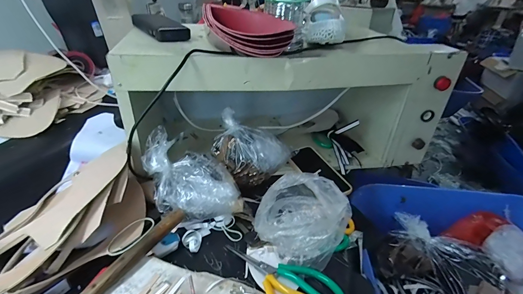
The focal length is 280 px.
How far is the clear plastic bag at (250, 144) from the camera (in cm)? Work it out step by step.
Edge pixels: (222, 111), (286, 162)
True size ≈ 17.4 cm
Size in pixels = √((286 - 222)² + (162 - 111)²) = 82 px
Distance = focal length · true size / size in pixels = 280 · 17.4 / 82 = 59.4 cm
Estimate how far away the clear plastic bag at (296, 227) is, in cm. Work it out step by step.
Edge pixels: (319, 176), (284, 263)
True size ≈ 14.3 cm
Size in pixels = √((319 - 284)² + (263 - 176)²) = 94 px
Distance = focal length · true size / size in pixels = 280 · 14.3 / 94 = 42.6 cm
